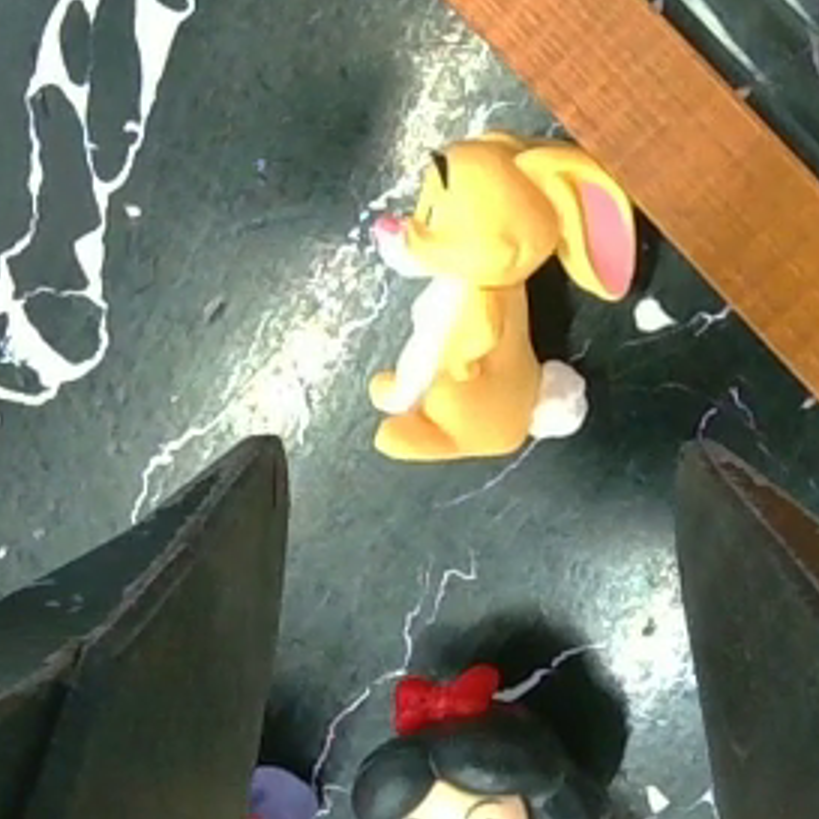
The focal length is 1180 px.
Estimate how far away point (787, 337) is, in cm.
15.9
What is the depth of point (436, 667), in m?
0.205
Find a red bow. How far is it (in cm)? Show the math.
Pixel: (424, 700)
Edge pixels: (396, 708), (496, 691)
Size in the image = √((496 - 396)² + (708 - 691)²) = 101 px
Actual size ≈ 1.7 cm
Depth = focal length × actual size / size in the image = 1180 × 1.7 / 101 = 19.9 cm
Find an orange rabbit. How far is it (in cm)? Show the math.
Pixel: (502, 205)
Edge pixels: (499, 454), (510, 140)
Size in the image = √((510 - 499)² + (454 - 140)²) = 314 px
Actual size ≈ 4.7 cm
Depth = focal length × actual size / size in the image = 1180 × 4.7 / 314 = 17.7 cm
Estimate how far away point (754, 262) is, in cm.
15.9
